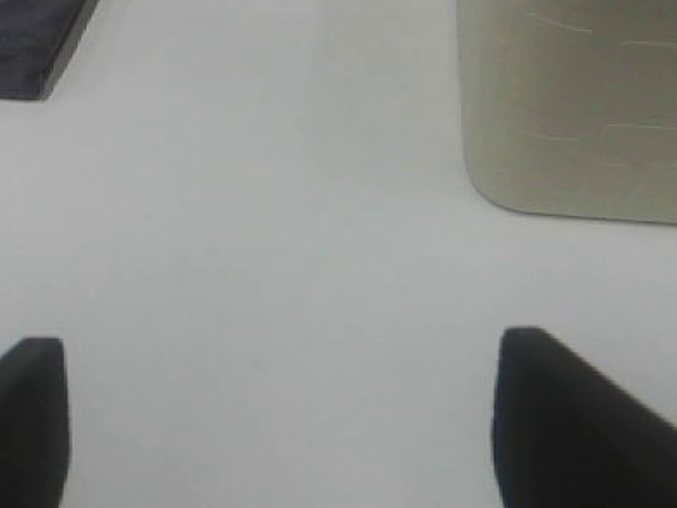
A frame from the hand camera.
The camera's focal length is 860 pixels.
What depth would a depth sensor at the camera report for the spot at <244, 234> (meters)? A rough figure will do.

0.44m

How much distance separates the camera from the spot at <140, 209> (meters)? A rough figure will do.

0.45m

What's the z-distance of the spot at <266, 151> from the camera (meters)? A rough figure will do.

0.47m

Which has more distance from the camera: the spot at <142, 462> or the spot at <664, 206>?

the spot at <664, 206>

